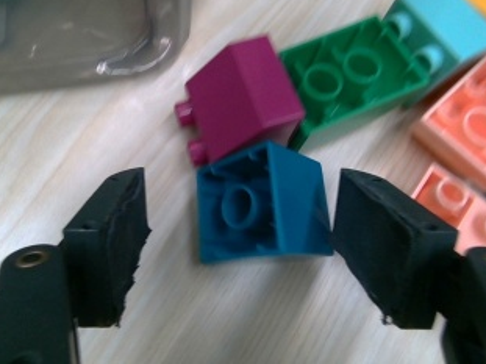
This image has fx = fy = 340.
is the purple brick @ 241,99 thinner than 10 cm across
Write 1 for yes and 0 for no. 1
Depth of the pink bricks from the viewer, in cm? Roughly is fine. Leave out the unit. 11
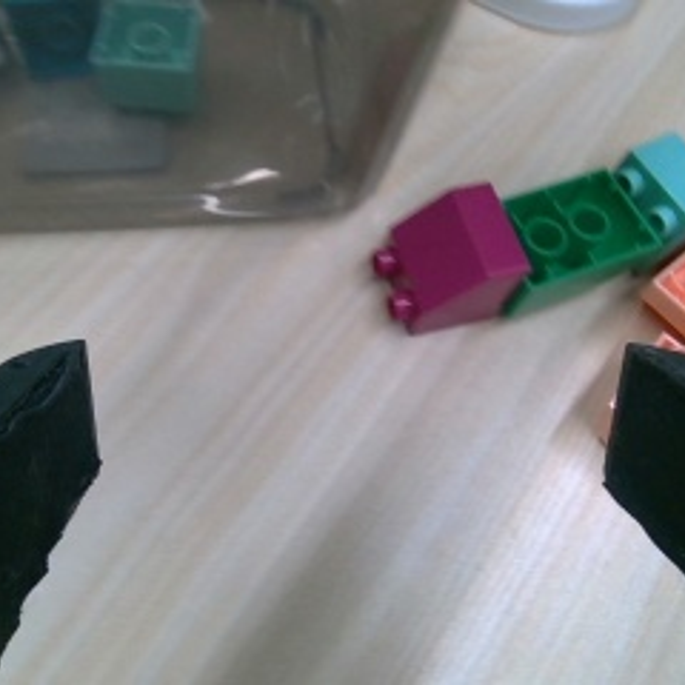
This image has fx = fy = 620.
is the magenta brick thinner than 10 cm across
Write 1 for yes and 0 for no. 1
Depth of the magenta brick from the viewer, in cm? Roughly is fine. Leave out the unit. 18
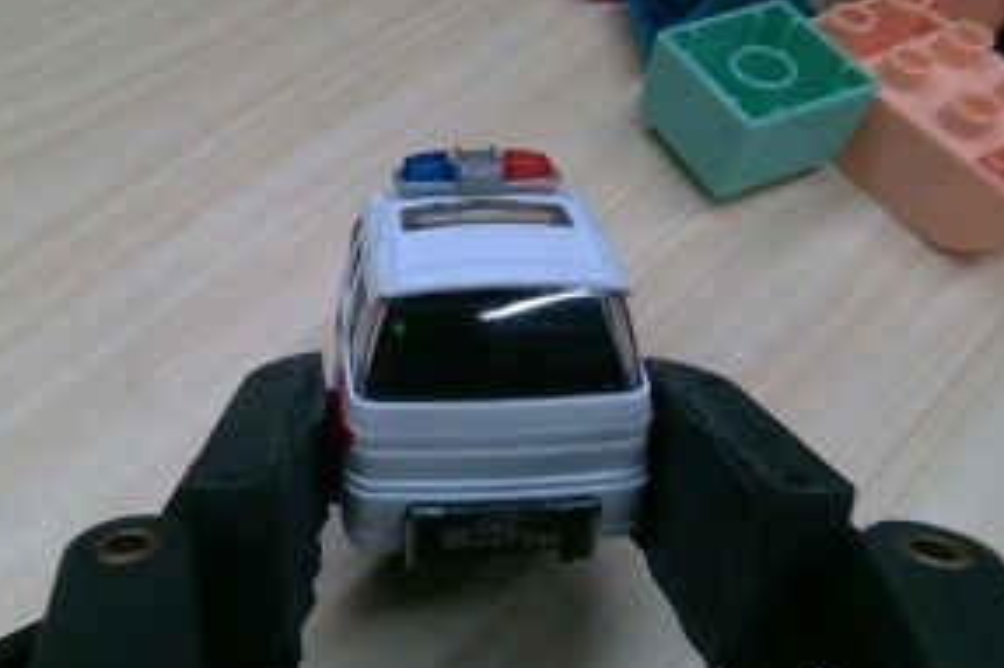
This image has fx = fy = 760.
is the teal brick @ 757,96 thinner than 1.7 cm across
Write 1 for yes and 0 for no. 0
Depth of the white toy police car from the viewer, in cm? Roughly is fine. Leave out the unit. 8
